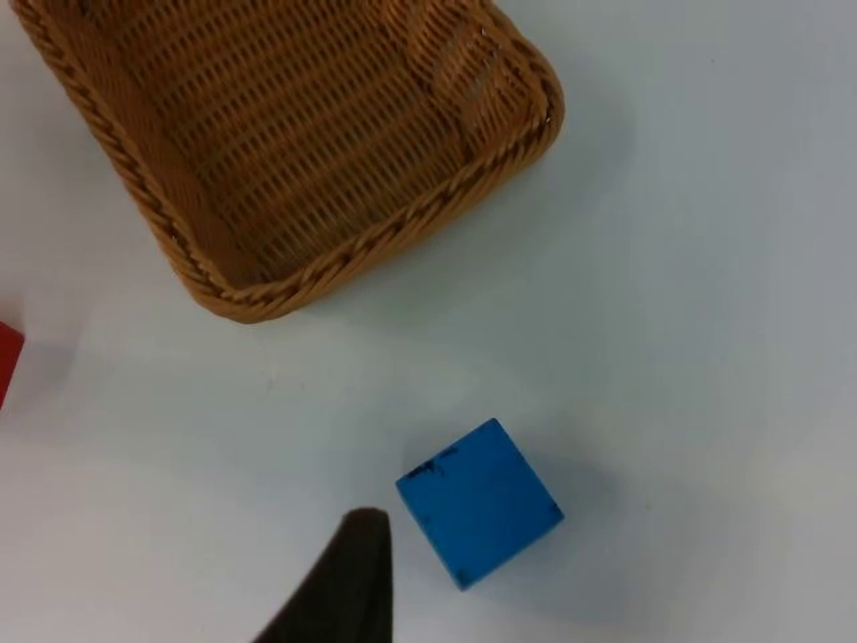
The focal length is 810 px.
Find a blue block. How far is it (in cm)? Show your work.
Position in the image: (477, 501)
Opposite edges: (444, 450), (513, 554)
Size in the image = sqrt((513 - 444)^2 + (554 - 450)^2) = 125 px
True size ≈ 4.9 cm
Distance from the camera = focal length * true size / size in the image = 810 * 4.9 / 125 = 31.8 cm
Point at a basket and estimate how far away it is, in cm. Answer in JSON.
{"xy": [289, 141], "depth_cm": 42.4}
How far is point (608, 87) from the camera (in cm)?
44.3
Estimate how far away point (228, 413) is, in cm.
39.2
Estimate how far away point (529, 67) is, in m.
0.378
